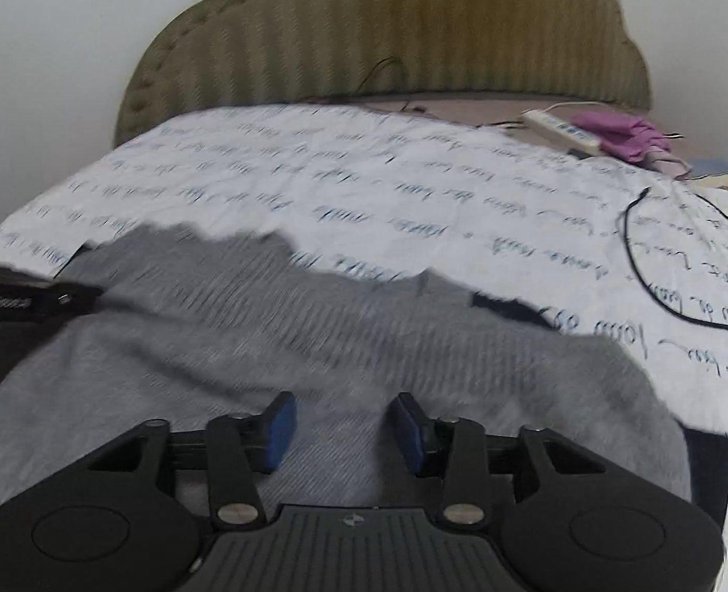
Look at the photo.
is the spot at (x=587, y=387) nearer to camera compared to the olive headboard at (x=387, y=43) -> yes
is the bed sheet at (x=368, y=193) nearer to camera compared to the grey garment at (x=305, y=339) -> no
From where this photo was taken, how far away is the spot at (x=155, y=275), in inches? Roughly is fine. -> Roughly 8 in from the viewpoint.
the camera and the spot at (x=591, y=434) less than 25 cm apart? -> yes
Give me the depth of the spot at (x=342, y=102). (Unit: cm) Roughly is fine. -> 85 cm or so.
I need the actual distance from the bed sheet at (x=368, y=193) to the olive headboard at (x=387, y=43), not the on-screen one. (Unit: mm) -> Best guess: 740 mm.
